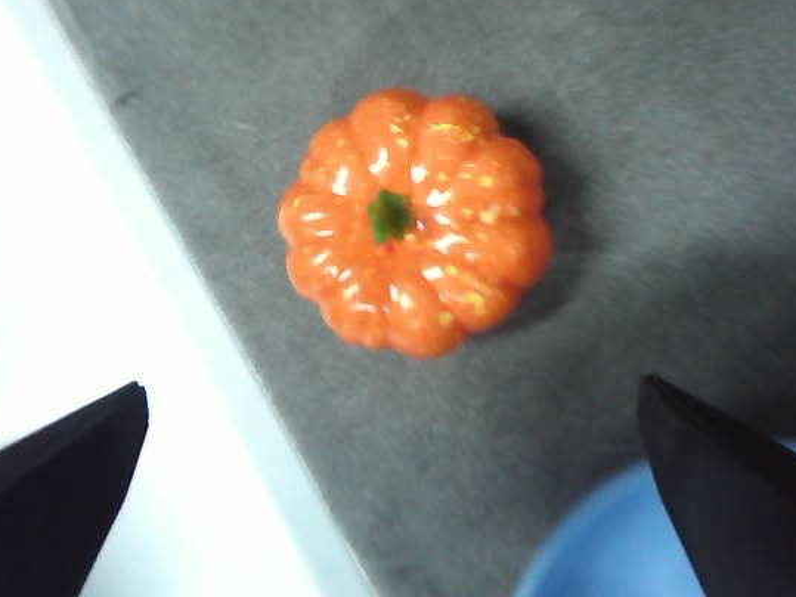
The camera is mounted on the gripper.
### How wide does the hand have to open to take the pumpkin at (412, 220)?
About 3.1 inches.

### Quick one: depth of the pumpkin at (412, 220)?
About 7.4 inches.

